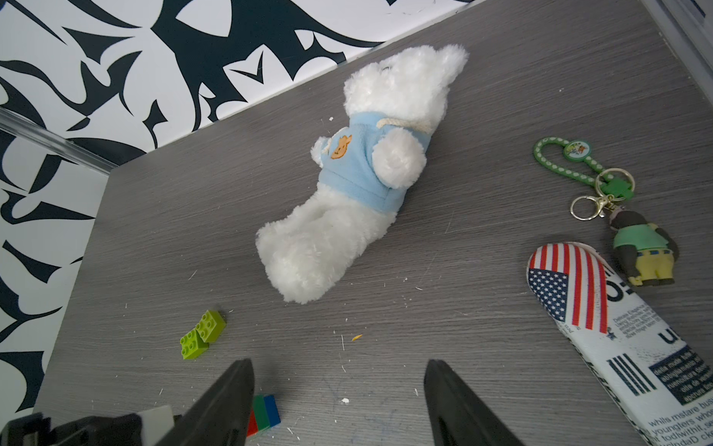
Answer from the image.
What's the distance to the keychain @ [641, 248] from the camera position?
That's 22.8 cm.
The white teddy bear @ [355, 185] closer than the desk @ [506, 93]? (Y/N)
Y
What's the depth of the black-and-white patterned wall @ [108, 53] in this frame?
Roughly 47.8 cm from the viewpoint.
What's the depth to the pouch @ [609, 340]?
Close to 20.7 cm.
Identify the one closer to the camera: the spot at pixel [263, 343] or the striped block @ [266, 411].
It's the striped block @ [266, 411].
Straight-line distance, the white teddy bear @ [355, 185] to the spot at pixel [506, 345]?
20.8 cm or so.
